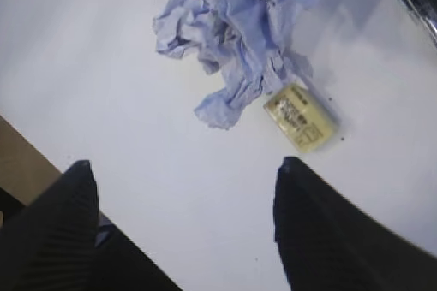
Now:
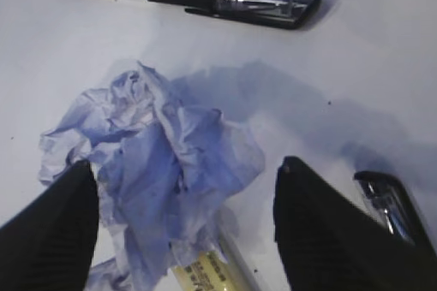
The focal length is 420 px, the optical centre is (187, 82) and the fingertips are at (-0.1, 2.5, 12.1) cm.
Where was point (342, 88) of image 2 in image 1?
out of view
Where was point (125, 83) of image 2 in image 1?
out of view
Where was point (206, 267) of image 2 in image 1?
[291, 97]
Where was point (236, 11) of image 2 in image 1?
out of view
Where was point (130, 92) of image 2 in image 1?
out of view
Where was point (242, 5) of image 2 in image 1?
out of view
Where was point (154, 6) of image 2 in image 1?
out of view
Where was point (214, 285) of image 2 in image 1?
[299, 109]
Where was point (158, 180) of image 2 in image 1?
[252, 6]
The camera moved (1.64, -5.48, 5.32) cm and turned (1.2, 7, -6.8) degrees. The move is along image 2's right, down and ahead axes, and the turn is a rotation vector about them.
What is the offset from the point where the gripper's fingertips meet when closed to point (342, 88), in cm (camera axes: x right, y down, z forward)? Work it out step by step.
Match in image 1: out of view, so can't triangulate
Depth by eye ≈ 14.9 cm
Right of the camera = (x - centre x) × depth / focal length = (342 - 187) × 14.9 / 420 = 5.5 cm
Down from the camera = (y - centre y) × depth / focal length = (88 - 82) × 14.9 / 420 = 0.2 cm
Offset = (right, down, depth) - fingertips = (5.5, 0.2, 14.9) - (-0.1, 2.5, 12.1) = (5.6, -2.3, 2.8) cm
Is that point where the fingertips would close? no
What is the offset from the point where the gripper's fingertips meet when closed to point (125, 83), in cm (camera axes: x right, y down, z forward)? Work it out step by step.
Match in image 1: out of view, so can't triangulate
Depth by eye ≈ 15.4 cm
Right of the camera = (x - centre x) × depth / focal length = (125 - 187) × 15.4 / 420 = -2.3 cm
Down from the camera = (y - centre y) × depth / focal length = (83 - 82) × 15.4 / 420 = 0.0 cm
Offset = (right, down, depth) - fingertips = (-2.3, 0.0, 15.4) - (-0.1, 2.5, 12.1) = (-2.2, -2.5, 3.3) cm
Is that point where the fingertips would close? no
